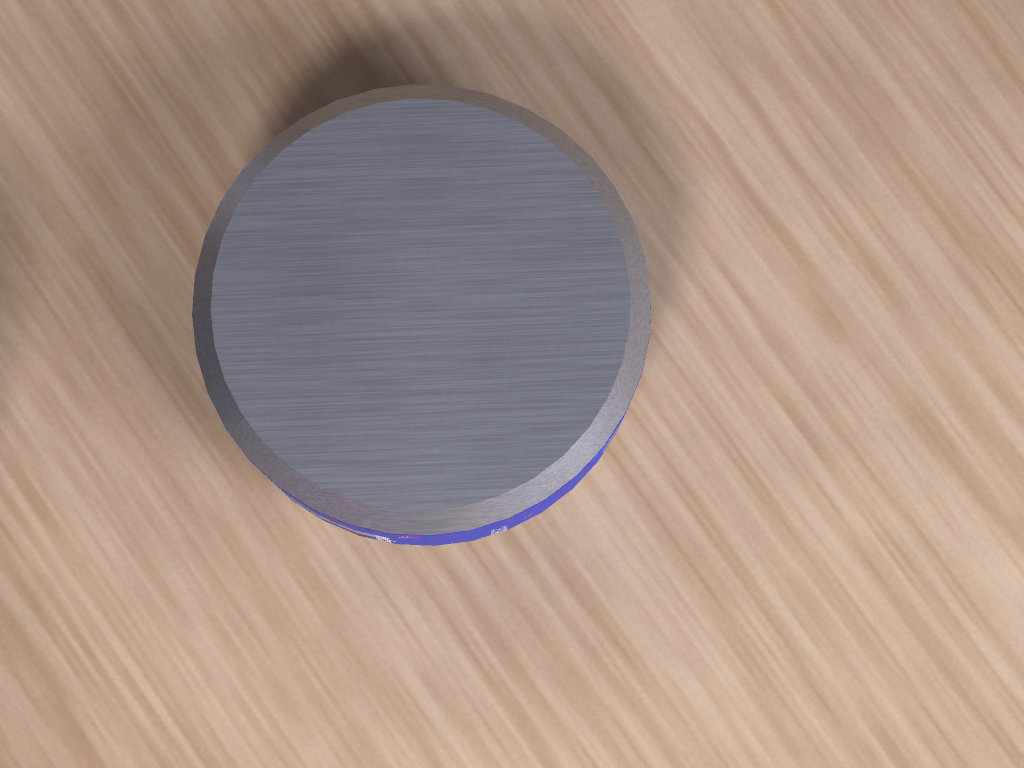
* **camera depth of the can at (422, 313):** 36cm
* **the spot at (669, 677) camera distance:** 39cm
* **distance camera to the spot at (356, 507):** 36cm
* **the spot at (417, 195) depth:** 37cm
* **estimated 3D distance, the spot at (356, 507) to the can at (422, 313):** 4cm
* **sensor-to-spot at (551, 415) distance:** 36cm
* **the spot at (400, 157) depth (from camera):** 37cm
